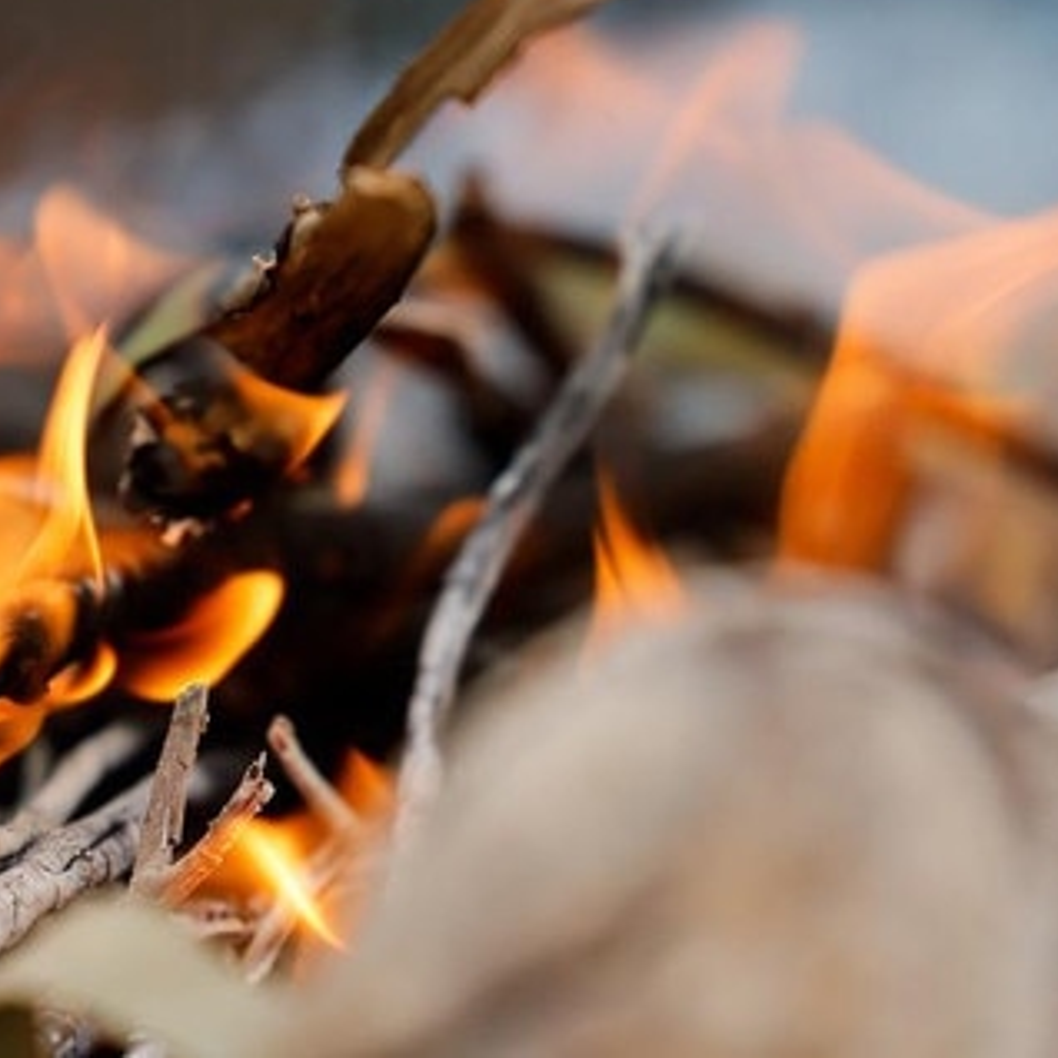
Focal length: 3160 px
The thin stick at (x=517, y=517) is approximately 0.2 inches in width.
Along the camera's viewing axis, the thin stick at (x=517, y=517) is 17.0 inches out.
